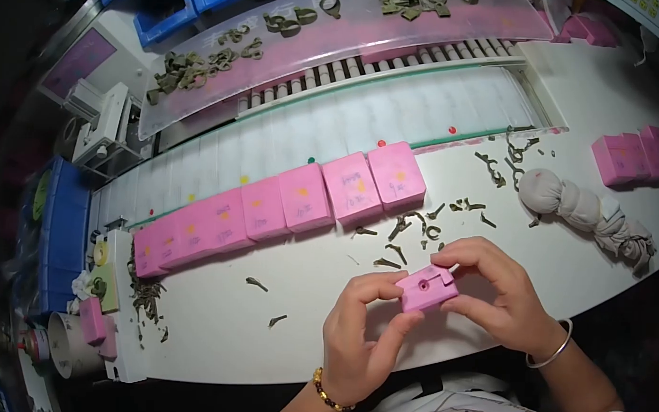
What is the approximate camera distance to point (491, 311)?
8.38 inches

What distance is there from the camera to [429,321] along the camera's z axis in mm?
295

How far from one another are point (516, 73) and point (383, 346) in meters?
0.47

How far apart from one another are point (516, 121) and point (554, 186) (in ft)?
0.38

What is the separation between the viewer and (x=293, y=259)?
35.6 cm

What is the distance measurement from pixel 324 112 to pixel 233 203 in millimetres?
176

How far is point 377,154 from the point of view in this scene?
333 millimetres

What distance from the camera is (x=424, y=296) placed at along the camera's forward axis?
241 millimetres

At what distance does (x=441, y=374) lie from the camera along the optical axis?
0.35 meters

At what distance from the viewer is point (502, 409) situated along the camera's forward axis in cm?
20.5

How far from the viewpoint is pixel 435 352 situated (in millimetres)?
286

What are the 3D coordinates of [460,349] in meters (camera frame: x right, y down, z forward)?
(0.149, 0.163, 0.279)

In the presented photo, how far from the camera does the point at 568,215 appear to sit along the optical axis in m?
0.26

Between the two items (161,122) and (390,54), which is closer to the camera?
(161,122)

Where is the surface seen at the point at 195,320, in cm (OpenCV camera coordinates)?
(-19.5, 16.0, 36.2)

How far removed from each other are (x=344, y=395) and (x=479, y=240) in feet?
0.63

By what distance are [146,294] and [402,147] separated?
1.453 feet

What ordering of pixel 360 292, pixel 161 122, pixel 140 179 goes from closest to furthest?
pixel 360 292, pixel 161 122, pixel 140 179

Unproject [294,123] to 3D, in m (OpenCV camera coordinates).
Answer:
(-0.050, -0.118, 0.402)

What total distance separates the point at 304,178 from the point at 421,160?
0.15 metres

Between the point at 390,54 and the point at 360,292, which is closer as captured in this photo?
the point at 360,292

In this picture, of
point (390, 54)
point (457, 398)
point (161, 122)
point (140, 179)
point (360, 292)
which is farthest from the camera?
point (140, 179)
